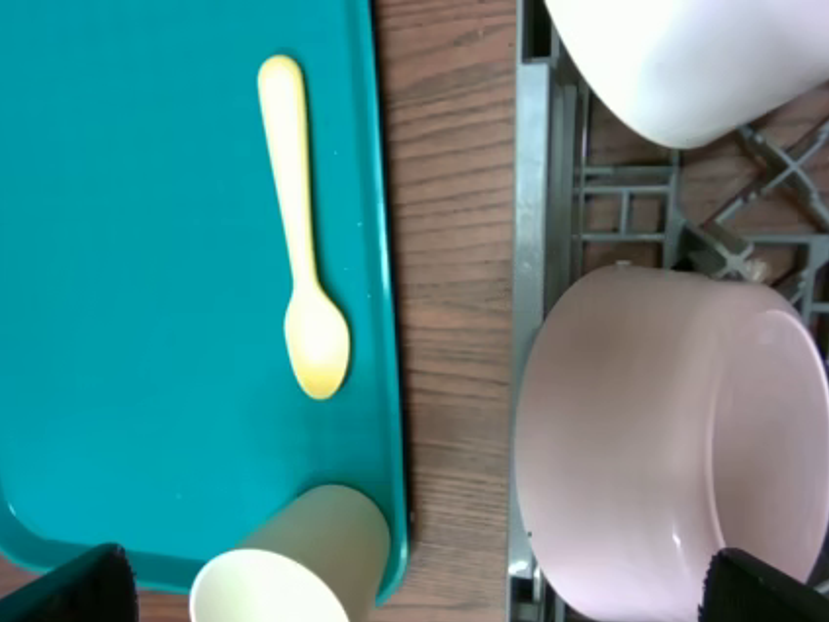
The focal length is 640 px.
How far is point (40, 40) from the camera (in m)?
0.324
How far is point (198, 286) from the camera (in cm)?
33.4
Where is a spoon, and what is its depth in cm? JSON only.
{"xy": [315, 329], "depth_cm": 30.9}
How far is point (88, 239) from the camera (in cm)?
34.8
